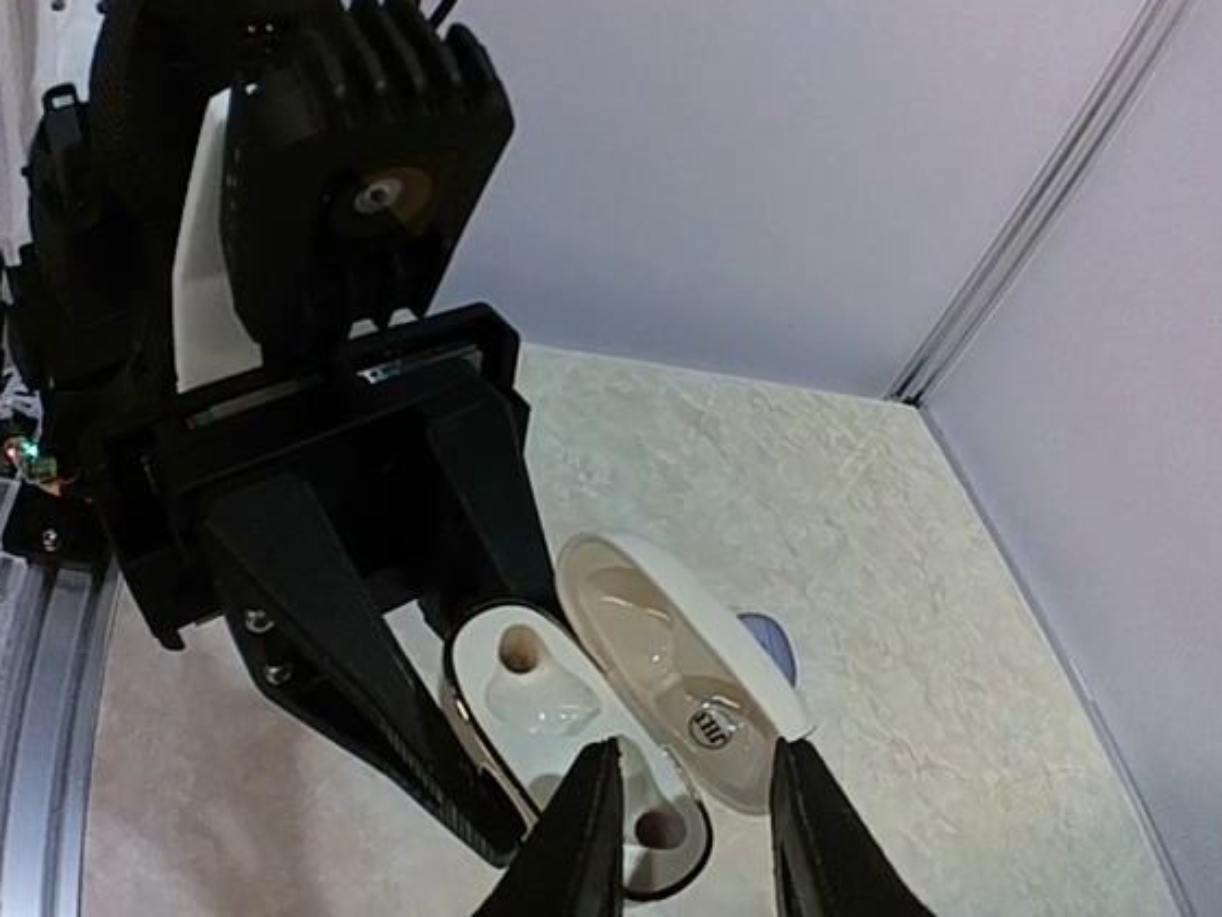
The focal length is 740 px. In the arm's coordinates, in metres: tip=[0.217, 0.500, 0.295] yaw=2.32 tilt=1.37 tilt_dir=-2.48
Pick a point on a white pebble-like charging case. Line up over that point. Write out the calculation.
White pebble-like charging case: at (663, 671)
Spot straight below the gripper: (675, 791)
Gap right in the image ~ -0.003 m
Gap up in the image ~ 0.018 m
Image right, in the arm's axes = (cos(yaw), sin(yaw)) = (cos(2.32), sin(2.32)) = (-0.681, 0.732)
Image up, in the arm's axes = (-sin(yaw), cos(yaw)) = (-0.732, -0.681)
Move = gap right * image right + gap up * image up = -0.003 * (-0.681, 0.732) + 0.018 * (-0.732, -0.681) = (-0.011, -0.014) m
New position = tip + move = (0.217, 0.500) + (-0.011, -0.014) = (0.206, 0.486) m
Length of the move = sqrt((-0.011)**2 + (-0.014)**2) = 0.018 m
Lined up already (within 0.02 m)? 0.018 < 0.02, so yes
